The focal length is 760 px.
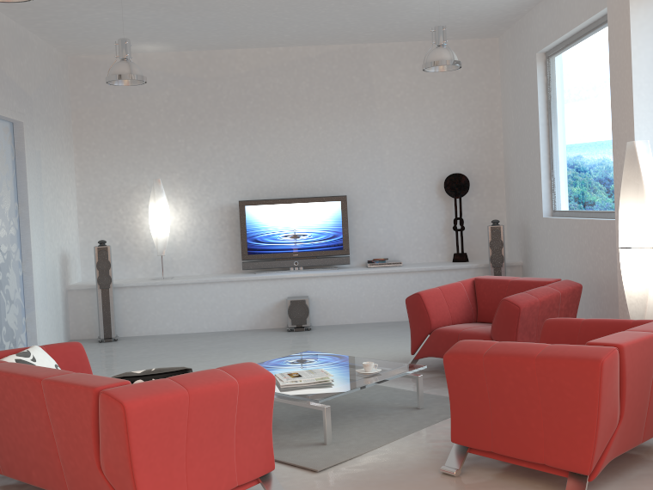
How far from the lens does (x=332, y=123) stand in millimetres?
9758

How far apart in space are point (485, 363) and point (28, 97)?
622 cm

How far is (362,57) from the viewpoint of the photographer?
9735mm

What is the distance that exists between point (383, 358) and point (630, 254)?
8.77ft

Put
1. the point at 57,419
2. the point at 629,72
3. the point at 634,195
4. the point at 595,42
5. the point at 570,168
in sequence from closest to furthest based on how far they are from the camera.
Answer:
the point at 57,419
the point at 634,195
the point at 629,72
the point at 595,42
the point at 570,168

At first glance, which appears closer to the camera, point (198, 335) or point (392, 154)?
point (198, 335)

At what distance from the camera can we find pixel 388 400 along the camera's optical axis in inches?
219

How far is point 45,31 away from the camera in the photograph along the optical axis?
8.27 meters

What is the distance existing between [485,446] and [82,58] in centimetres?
767

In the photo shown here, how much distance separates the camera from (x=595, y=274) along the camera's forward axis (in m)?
7.00

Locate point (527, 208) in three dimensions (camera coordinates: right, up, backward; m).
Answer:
(2.37, 0.43, -8.97)

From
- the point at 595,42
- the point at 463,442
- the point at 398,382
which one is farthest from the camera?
the point at 595,42

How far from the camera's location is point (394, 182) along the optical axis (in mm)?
9826

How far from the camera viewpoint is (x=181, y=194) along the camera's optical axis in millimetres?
9735

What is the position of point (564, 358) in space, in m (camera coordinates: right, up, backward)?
(1.10, -0.52, -3.54)

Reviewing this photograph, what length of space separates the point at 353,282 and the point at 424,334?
9.67 ft

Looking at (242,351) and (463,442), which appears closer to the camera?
(463,442)

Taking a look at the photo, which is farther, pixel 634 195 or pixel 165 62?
pixel 165 62

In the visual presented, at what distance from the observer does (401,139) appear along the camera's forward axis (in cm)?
980

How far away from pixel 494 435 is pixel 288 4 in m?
5.23

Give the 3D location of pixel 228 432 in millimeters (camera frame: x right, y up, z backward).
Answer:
(-459, -875, -3573)

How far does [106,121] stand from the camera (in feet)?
31.7

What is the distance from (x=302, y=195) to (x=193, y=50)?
7.51 feet
